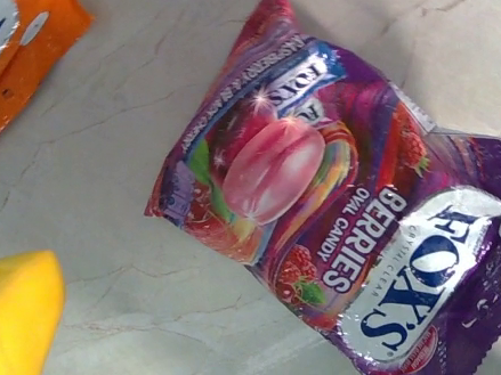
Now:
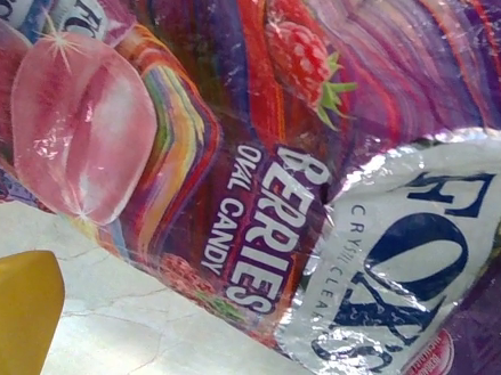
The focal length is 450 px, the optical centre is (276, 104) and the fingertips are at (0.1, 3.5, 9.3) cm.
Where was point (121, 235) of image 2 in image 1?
[271, 232]
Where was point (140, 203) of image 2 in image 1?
[295, 211]
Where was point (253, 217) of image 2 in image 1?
[351, 230]
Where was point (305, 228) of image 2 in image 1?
[381, 238]
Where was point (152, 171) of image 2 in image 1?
[306, 195]
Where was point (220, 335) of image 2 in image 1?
[262, 350]
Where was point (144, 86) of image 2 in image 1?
[324, 149]
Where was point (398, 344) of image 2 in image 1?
[414, 322]
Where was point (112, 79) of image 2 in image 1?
[305, 143]
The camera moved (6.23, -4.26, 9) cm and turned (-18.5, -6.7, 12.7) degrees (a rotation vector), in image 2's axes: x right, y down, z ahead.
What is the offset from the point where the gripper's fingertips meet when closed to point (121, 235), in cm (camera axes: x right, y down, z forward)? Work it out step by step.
Match in image 1: (271, 232)
Lens distortion: small
Without the rotation = (271, 232) rotated by (18.5, 6.7, -12.7) degrees = (335, 77)
Shift in x = 335 - 121 = 214 px
Pixels from centre = 335 - 276 = 59 px
Depth = (focal length * move right - pixels from centre * move ahead) / shift = (450 * 6.23 - 59 * 9) / 214 = (2803.5 - 531) / 214 = 2272.5 / 214 = 10.6 cm
Right of the camera = (x - centre x) * depth / focal length = (121 - 276) * 10.6 / 450 = -3.7 cm
Down from the camera = (y - centre y) * depth / focal length = (235 - 104) * 10.6 / 450 = 3.1 cm
From the fingertips = (right, down, depth) - fingertips = (-3.7, 3.1, 10.6) - (0.1, 3.5, 9.3) = (-3.8, -0.4, 1.3) cm
Would the fingertips close on that exact spot? maybe
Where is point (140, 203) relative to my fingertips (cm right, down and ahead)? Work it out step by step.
Match in image 1: (295, 211)
Lens distortion: small
Without the rotation = (295, 211) rotated by (18.5, 6.7, -12.7) degrees = (354, 52)
Shift in x = 354 - 140 = 214 px
Pixels from centre = 354 - 276 = 78 px
Depth = (focal length * move right - pixels from centre * move ahead) / shift = (450 * 6.23 - 78 * 9) / 214 = (2803.5 - 702) / 214 = 2101.5 / 214 = 9.8 cm
Right of the camera = (x - centre x) * depth / focal length = (140 - 276) * 9.8 / 450 = -3.0 cm
Down from the camera = (y - centre y) * depth / focal length = (203 - 104) * 9.8 / 450 = 2.2 cm
From the fingertips = (right, down, depth) - fingertips = (-3.0, 2.2, 9.8) - (0.1, 3.5, 9.3) = (-3.1, -1.3, 0.5) cm
Would the fingertips close on that exact spot? maybe
